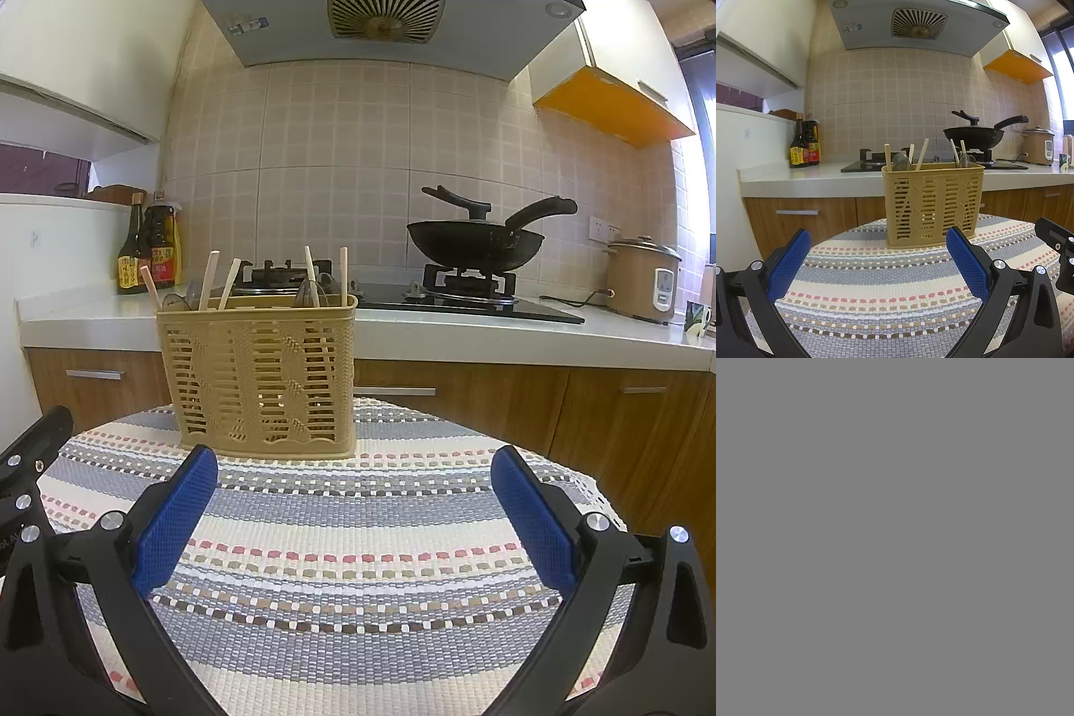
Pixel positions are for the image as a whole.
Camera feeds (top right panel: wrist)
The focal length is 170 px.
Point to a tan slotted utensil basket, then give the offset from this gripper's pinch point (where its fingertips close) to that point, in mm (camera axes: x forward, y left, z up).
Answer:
[933, 204], offset (153, -78, -5)

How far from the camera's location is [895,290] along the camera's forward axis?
7.75 inches

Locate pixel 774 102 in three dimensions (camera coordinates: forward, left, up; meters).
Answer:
(0.832, 0.783, 0.519)

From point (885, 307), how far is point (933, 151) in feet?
3.10

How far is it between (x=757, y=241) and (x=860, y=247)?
1.482ft

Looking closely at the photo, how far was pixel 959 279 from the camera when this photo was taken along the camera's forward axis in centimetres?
20.8

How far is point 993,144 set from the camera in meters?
0.66

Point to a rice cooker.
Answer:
[1037, 146]

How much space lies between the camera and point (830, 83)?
2.905 ft

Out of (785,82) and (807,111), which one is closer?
(785,82)

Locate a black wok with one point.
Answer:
(975,135)

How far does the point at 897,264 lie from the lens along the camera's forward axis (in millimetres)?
254

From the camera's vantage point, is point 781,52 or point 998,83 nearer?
point 781,52

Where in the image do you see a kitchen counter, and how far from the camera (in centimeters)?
[813,179], 39.5 centimeters

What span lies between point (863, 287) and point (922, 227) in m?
0.14

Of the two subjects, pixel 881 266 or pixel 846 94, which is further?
pixel 846 94

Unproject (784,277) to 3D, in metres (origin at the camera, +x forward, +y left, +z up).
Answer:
(0.065, 0.057, -0.052)

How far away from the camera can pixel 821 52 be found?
2.720 ft

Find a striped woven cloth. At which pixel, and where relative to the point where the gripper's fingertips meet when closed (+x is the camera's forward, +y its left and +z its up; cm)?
[879,286], offset (7.4, 0.6, -11.4)

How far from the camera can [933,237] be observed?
29.7 cm

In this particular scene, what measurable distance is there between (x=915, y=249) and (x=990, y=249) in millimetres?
146

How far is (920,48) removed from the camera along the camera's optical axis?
34.74 inches
